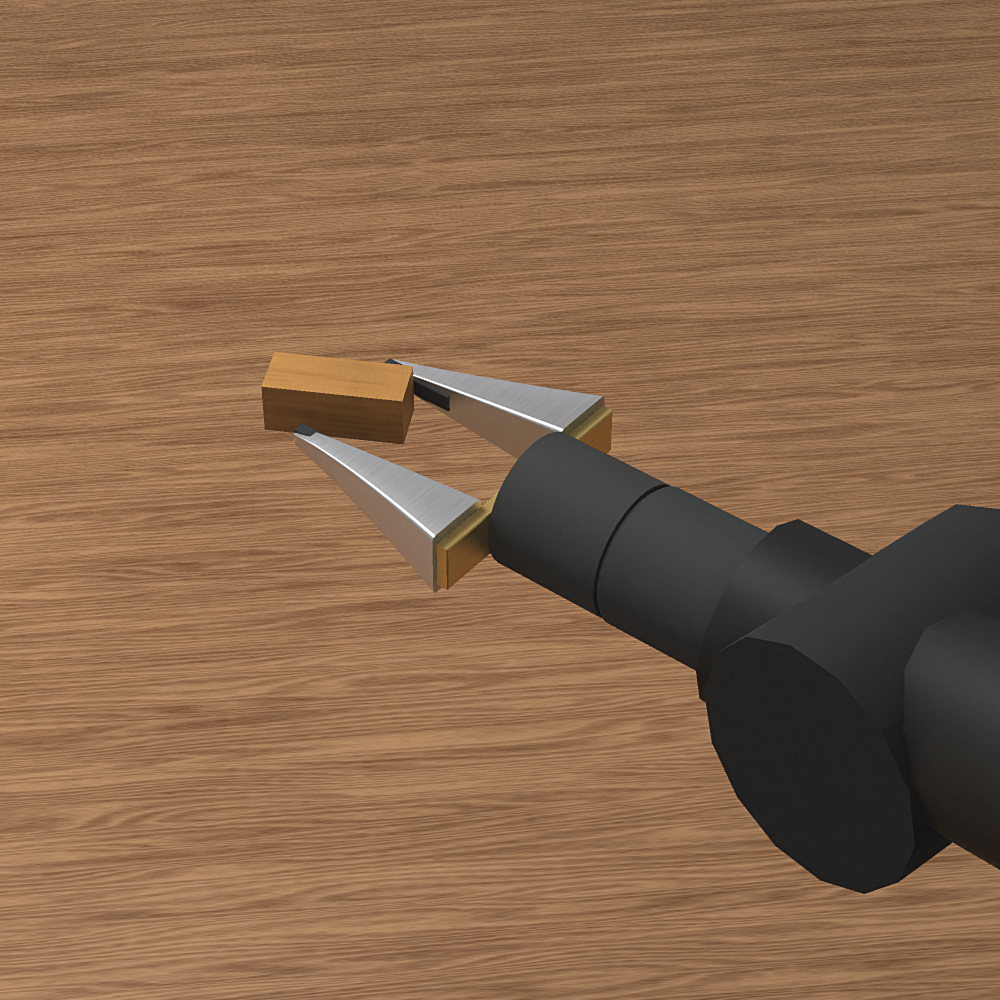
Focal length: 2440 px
the block @ (338, 397) camera depth: 3.4ft
point (803, 660) range from camera: 2.8ft
less depth (point (645, 119) vs point (650, 658)): point (650, 658)
point (717, 499) distance from viewpoint: 8.1ft
sensor-to-point (315, 407) distance: 3.4ft
